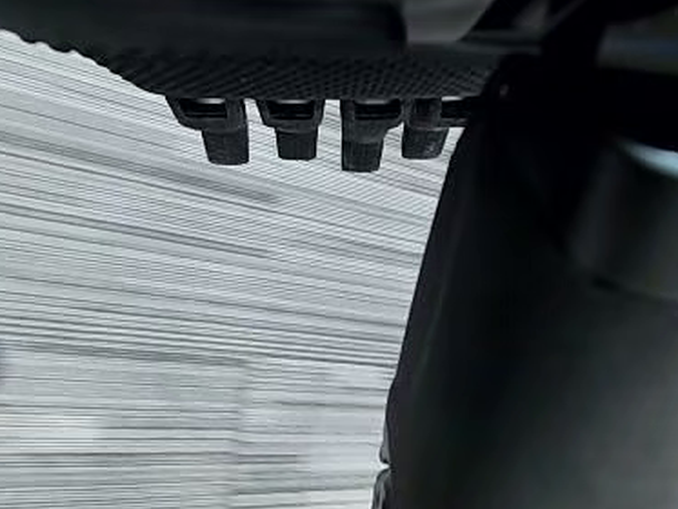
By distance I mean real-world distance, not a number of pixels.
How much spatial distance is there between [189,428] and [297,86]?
0.621 metres

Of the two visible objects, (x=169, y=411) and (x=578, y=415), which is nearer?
(x=578, y=415)

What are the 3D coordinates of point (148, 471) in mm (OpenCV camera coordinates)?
(-214, 243, 599)

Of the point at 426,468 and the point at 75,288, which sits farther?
the point at 75,288

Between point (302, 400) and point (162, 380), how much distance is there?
0.187 metres

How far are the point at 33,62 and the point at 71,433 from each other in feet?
1.283

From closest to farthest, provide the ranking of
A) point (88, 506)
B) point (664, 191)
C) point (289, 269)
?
1. point (664, 191)
2. point (88, 506)
3. point (289, 269)

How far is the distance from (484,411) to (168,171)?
61.9 centimetres

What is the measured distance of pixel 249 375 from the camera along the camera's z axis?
66.9cm

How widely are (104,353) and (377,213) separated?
413mm

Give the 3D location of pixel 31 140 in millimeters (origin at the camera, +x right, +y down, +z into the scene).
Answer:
(-319, -118, 552)

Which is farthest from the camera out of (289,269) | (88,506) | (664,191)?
(289,269)

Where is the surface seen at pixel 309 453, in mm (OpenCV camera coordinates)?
(-38, 261, 708)

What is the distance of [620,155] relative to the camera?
4.6 cm

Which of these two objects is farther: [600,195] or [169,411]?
[169,411]

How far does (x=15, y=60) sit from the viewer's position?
54.9 centimetres

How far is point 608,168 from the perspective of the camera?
4.7cm

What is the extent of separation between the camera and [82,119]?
1.899ft

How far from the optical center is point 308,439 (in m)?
0.709

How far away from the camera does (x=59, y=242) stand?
56.1cm

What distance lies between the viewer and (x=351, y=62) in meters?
0.061

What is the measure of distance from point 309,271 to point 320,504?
1.010 feet

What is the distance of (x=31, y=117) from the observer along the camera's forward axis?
55.2cm
